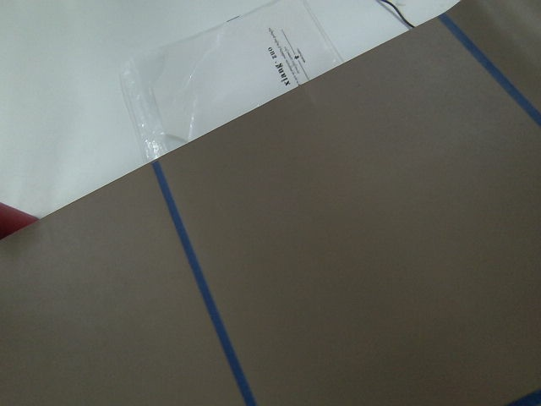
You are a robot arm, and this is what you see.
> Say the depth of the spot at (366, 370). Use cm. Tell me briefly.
The camera is separated from the spot at (366, 370) by 36.4 cm.
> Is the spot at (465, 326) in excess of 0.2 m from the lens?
yes
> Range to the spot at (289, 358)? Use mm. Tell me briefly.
The spot at (289, 358) appears at a camera distance of 380 mm.
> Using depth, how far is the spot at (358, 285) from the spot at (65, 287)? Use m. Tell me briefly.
Measured point to point, the spot at (358, 285) and the spot at (65, 287) are 0.330 m apart.
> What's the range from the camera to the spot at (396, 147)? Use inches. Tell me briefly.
The spot at (396, 147) is at a depth of 17.0 in.
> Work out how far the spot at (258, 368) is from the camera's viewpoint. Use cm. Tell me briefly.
The spot at (258, 368) is at a depth of 38.3 cm.
